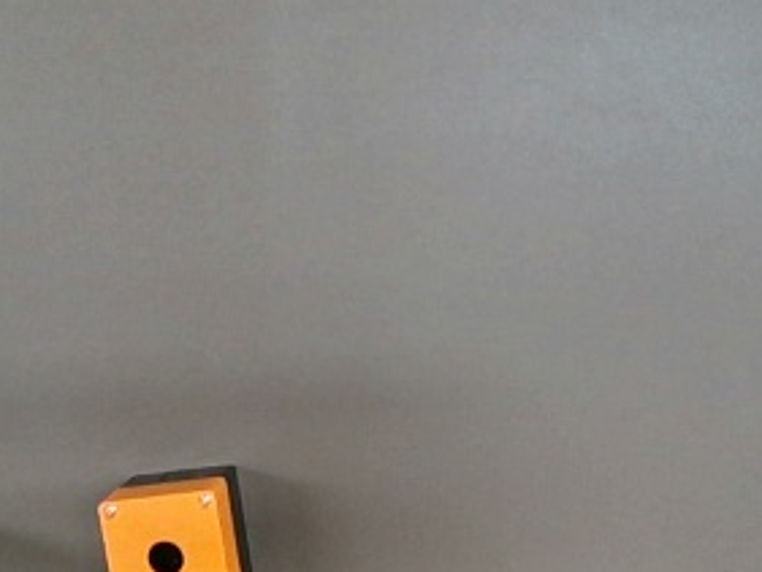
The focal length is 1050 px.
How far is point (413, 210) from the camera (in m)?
0.66
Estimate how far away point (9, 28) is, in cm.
65.3
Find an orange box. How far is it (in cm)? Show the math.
Location: (169, 524)
Edges: (107, 556), (244, 536)
Apparent span = √((244 - 107)² + (556 - 536)²) = 138 px
Physical span ≈ 8.3 cm
Distance = focal length · physical span / apparent span = 1050 · 8.3 / 138 = 63.2 cm
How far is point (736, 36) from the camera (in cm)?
63.7
